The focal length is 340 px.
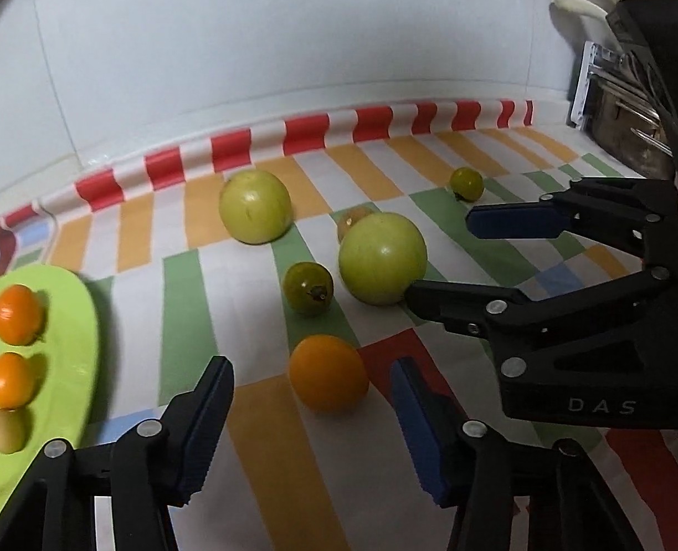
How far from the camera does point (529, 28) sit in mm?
335

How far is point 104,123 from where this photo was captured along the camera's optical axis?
24.0 centimetres

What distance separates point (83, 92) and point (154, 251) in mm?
176

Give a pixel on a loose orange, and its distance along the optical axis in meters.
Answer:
(328, 381), 0.132 meters

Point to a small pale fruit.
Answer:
(5,430)

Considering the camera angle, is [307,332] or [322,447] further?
[307,332]

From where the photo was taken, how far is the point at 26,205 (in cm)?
22.2

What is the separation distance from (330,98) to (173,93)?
0.521 ft

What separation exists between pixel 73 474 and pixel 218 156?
0.295 meters

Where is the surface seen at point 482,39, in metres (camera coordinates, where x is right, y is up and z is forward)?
(0.190, 0.298, 0.329)

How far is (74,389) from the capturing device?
0.419ft

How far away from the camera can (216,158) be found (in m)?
0.294

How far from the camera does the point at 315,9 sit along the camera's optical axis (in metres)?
0.251

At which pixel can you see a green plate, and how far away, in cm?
[83, 327], 15.3 cm

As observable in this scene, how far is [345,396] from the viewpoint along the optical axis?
134mm

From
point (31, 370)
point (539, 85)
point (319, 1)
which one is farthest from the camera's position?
point (539, 85)

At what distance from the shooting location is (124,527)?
4.0 centimetres

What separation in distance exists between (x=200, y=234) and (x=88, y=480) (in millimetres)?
204

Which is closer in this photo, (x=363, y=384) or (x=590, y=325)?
(x=590, y=325)

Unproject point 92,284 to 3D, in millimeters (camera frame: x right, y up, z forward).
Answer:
(-180, -7, 202)

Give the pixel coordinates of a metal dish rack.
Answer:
(620, 122)
